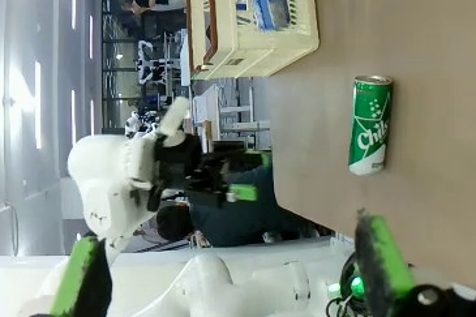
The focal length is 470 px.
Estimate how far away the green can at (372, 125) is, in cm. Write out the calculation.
Physical size ≈ 5.3 cm
Opposite edges: (351, 124), (389, 127)
Size in the image = √((389 − 351)² + (127 − 124)²) = 38 px
Depth = focal length × physical size / size in the image = 470 × 5.3 / 38 = 65.6 cm
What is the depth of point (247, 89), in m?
4.54
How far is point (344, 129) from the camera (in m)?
0.79
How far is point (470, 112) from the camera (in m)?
0.46
